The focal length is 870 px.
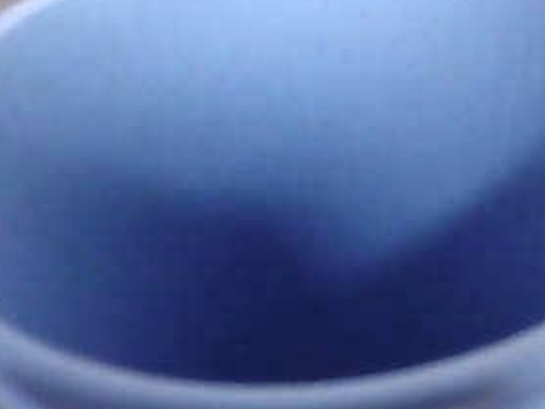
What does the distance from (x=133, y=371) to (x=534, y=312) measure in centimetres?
5.6

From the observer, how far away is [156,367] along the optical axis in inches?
5.04

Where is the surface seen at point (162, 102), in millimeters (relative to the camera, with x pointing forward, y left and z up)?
(117, 14, 13)

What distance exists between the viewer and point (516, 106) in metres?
0.111

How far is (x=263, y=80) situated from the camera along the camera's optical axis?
0.401 feet

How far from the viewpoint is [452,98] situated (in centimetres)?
11.7

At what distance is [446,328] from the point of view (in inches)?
5.32

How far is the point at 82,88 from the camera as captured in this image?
10.8cm

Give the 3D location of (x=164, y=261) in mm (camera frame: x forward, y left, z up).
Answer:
(125, 15, -8)

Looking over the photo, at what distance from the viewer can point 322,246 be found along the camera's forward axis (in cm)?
13.6

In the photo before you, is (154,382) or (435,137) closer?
(154,382)

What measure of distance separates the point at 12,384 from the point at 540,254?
0.244 ft

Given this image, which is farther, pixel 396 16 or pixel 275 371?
pixel 275 371

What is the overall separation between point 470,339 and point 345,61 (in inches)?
1.84

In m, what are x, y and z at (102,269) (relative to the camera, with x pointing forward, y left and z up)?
(0.114, 0.022, -0.008)

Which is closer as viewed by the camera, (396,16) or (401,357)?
(396,16)

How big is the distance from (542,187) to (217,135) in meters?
0.045

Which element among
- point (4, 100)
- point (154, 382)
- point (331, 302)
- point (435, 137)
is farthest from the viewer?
point (331, 302)

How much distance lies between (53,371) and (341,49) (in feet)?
0.232

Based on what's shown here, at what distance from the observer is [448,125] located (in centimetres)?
12.0

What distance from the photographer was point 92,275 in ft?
0.370

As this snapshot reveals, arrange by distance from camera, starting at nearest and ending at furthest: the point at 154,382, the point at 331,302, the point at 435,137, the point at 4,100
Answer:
the point at 154,382 < the point at 4,100 < the point at 435,137 < the point at 331,302
